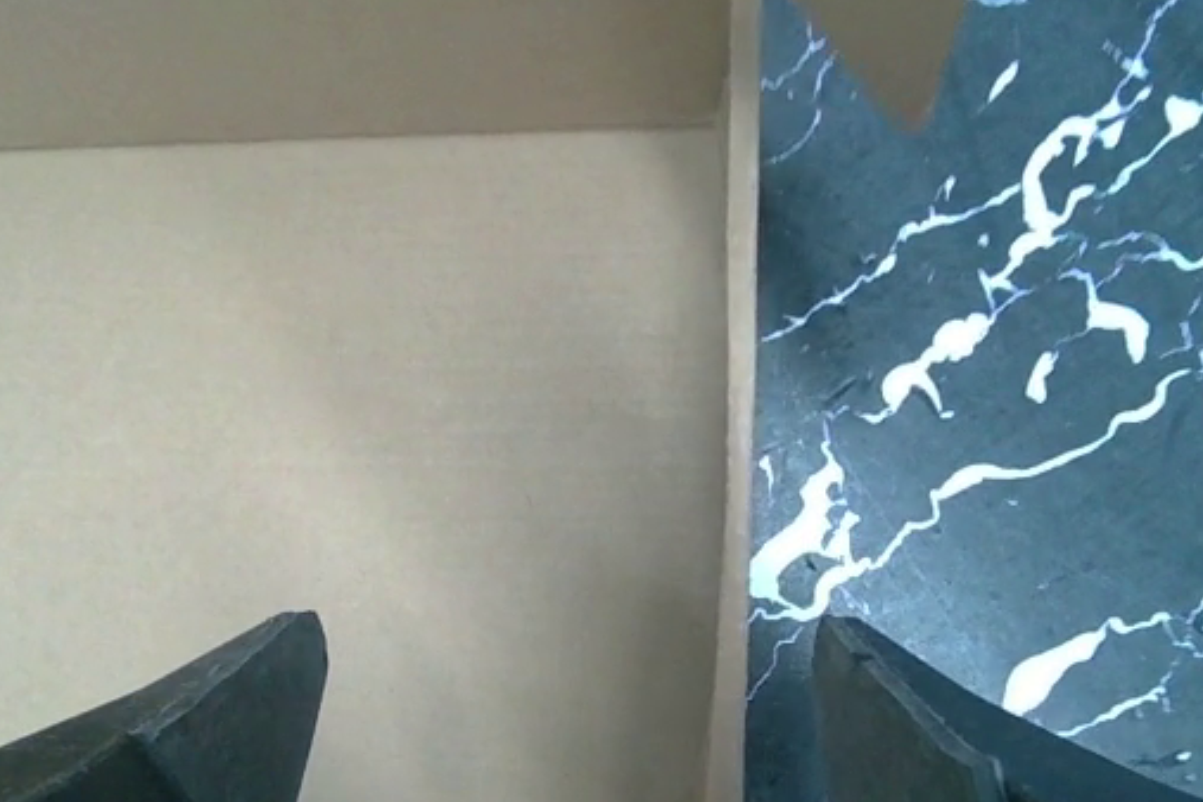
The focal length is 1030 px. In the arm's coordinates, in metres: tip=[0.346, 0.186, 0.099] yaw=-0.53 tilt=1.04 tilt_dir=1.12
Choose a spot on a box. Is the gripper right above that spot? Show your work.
Box: pixel (202, 316)
Going straight down, the gripper lands at: (621, 653)
Error right in the picture ≈ -0.103 m
Error up in the picture ≈ 0.083 m
Picture right, in the arm's axes = (cos(yaw), sin(yaw)) = (cos(-0.53), sin(-0.53)) = (0.863, -0.506)
Picture up, in the arm's axes = (-sin(yaw), cos(yaw)) = (0.506, 0.863)
Move = error right * picture right + error up * picture up = -0.103 * (0.863, -0.506) + 0.083 * (0.506, 0.863) = (-0.047, 0.124) m
New position = tip + move = (0.346, 0.186) + (-0.047, 0.124) = (0.299, 0.310) m
Distance to move = sqrt((-0.047)^2 + 0.124^2) = 0.133 m
Lined up (within 0.02 m)? 0.133 >= 0.02, so no
